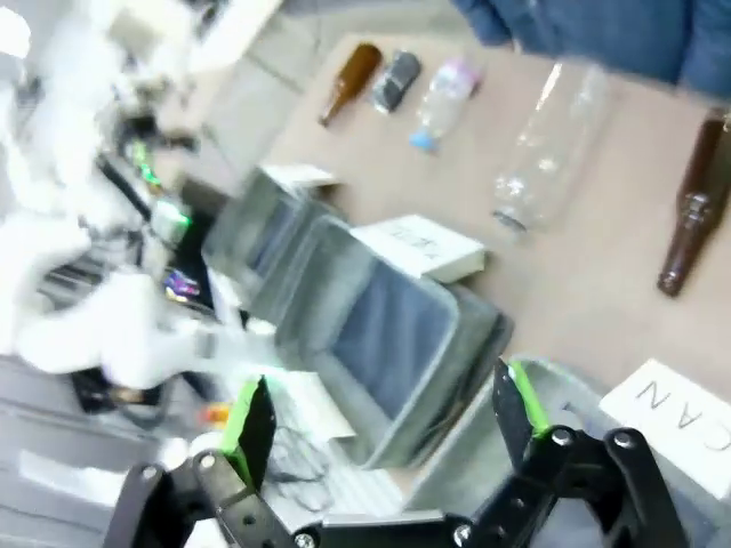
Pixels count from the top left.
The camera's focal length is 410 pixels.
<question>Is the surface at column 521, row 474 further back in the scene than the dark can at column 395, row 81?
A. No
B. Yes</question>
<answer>A.</answer>
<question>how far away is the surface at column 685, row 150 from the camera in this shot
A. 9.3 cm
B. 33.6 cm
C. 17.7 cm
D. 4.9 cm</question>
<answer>B.</answer>
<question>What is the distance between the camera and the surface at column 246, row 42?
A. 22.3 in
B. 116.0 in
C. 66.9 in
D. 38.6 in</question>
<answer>C.</answer>
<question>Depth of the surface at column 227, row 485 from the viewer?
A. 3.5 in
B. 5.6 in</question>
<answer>A.</answer>
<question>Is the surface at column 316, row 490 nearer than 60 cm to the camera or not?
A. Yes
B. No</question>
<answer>B.</answer>
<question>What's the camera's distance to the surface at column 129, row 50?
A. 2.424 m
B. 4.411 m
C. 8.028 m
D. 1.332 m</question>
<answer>B.</answer>
